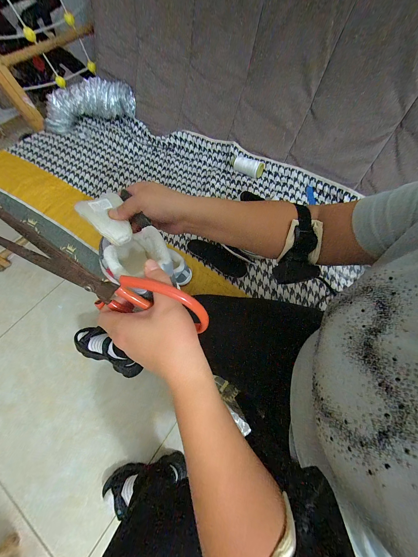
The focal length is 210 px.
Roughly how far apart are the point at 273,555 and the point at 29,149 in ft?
3.888

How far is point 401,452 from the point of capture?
0.145 meters

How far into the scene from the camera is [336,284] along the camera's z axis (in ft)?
1.862

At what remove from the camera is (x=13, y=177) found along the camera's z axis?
70.8 centimetres

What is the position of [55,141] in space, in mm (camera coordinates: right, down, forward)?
(-605, -540, 812)

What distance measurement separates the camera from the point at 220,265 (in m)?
0.564

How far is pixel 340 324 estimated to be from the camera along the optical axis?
0.231 m

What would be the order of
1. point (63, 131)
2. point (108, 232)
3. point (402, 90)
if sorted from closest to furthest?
point (108, 232)
point (402, 90)
point (63, 131)

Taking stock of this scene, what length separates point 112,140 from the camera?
0.834 metres

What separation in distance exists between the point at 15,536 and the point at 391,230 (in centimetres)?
120.1

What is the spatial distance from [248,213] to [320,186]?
0.516m

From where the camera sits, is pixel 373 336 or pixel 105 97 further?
pixel 105 97

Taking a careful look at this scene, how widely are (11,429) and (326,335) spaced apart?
1.098 meters

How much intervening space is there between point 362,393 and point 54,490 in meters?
0.980

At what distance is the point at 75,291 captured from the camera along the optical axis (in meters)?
0.942

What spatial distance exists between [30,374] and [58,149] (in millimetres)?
892

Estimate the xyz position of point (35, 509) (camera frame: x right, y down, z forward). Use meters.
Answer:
(-0.541, 0.721, 0.641)

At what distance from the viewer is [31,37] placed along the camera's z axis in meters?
0.827

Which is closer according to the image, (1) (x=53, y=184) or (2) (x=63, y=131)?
(1) (x=53, y=184)

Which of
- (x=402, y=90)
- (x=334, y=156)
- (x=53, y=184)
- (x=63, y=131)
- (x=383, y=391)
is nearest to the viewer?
(x=383, y=391)

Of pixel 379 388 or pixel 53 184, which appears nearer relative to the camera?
pixel 379 388

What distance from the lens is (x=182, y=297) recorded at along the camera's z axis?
0.189 metres

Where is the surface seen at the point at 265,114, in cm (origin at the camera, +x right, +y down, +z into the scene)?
(18.0, -52.3, 65.4)
